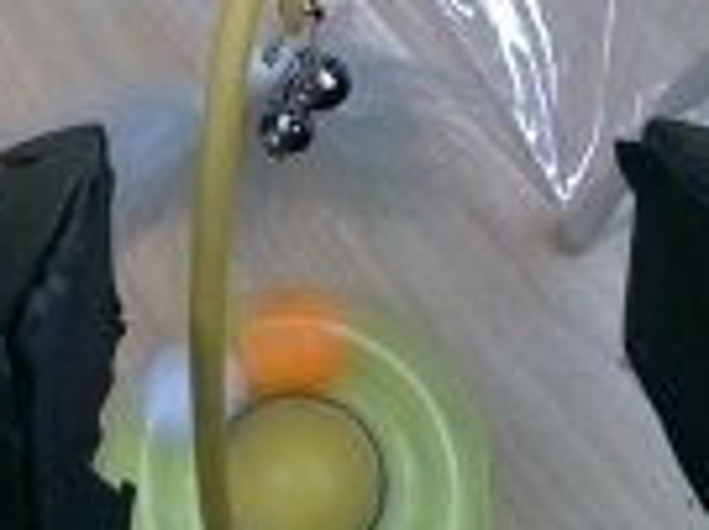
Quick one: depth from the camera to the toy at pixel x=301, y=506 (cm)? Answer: 24.4 cm
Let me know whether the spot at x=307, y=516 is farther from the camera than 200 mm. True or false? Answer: True
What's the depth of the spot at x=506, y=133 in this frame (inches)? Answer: 12.9 in
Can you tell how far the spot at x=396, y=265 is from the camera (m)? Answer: 0.317 m
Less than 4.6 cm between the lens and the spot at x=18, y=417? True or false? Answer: False
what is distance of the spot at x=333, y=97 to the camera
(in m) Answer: 0.311 m
